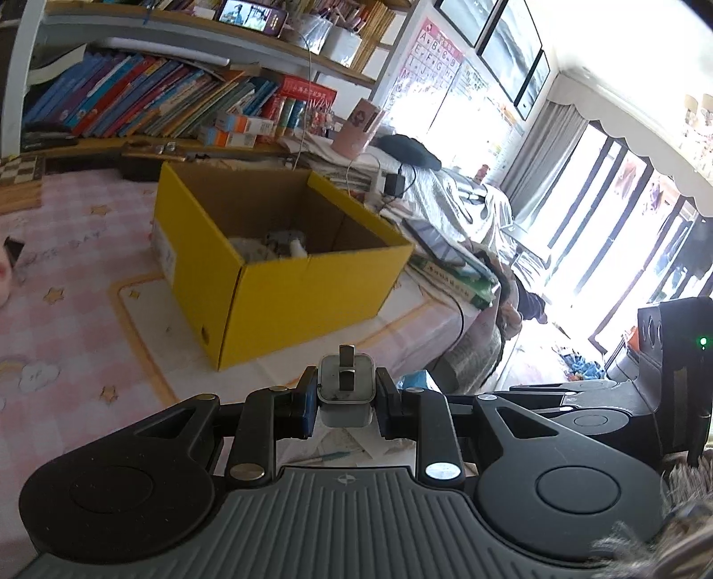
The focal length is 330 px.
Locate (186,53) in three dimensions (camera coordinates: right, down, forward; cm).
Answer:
(-32.8, -50.9, 49.9)

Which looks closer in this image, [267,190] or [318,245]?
[267,190]

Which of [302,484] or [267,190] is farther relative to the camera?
[267,190]

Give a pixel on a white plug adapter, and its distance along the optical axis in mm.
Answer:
[345, 384], 124 mm

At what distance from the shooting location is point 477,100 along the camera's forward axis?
6.006 ft

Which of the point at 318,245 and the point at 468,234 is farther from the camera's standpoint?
the point at 468,234

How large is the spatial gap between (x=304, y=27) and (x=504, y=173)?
127.03 inches

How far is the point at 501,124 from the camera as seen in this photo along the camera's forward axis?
230.1 centimetres

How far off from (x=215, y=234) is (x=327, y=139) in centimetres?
72.5

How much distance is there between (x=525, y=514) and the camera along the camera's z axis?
0.143 ft

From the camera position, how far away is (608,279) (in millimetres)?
2997

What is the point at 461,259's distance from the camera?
61.8cm

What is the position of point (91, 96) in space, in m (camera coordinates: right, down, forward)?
(-0.504, -0.398, 0.425)

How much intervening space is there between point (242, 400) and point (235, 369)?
34 mm

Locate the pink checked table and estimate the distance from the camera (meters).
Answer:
[67,321], 0.237 meters

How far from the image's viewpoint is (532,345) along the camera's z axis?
247.0cm

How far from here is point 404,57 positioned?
47.38 inches

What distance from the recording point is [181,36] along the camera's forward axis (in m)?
0.513

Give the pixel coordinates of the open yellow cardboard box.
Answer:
(312, 284)

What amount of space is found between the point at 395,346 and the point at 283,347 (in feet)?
0.503
